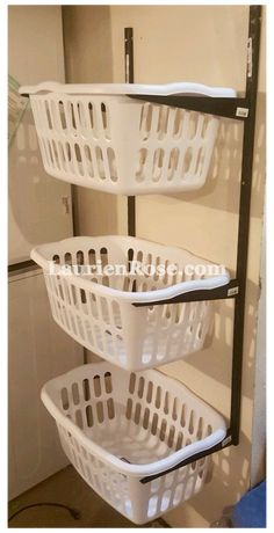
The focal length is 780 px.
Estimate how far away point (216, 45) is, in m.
2.224
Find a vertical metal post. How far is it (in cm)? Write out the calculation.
Position in the image: (244, 214)
Opposite edges: (233, 440), (254, 6)
Apparent span = √((254 - 233)² + (440 - 6)²) = 435 px
Real span ≈ 121.5 cm
Depth = focal length · real span / apparent span = 780 · 121.5 / 435 = 217.9 cm
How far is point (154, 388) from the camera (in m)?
2.697
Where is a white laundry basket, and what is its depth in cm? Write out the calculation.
Position in the image: (123, 136)
Opposite edges: (35, 124), (211, 150)
Apparent span = √((211 - 35)² + (150 - 124)²) = 178 px
Real span ≈ 48.0 cm
Depth = focal length · real span / apparent span = 780 · 48.0 / 178 = 210.3 cm
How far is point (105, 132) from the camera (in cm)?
206.8
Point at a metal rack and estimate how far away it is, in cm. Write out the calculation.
Position in the image: (243, 221)
Opposite edges: (222, 447), (250, 6)
Apparent span = √((250 - 222)² + (447 - 6)²) = 442 px
Real span ≈ 120.3 cm
Depth = focal length · real span / apparent span = 780 · 120.3 / 442 = 212.3 cm
